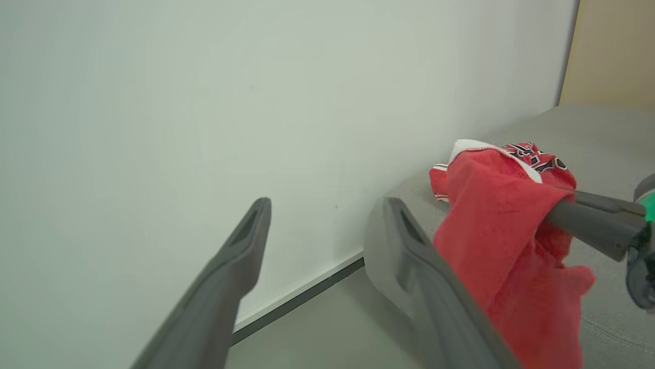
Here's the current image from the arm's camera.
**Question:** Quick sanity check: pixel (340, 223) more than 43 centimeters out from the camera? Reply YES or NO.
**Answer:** YES

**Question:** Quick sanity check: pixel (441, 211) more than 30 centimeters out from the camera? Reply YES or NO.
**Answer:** YES

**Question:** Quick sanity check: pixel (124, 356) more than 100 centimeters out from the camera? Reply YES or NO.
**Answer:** NO

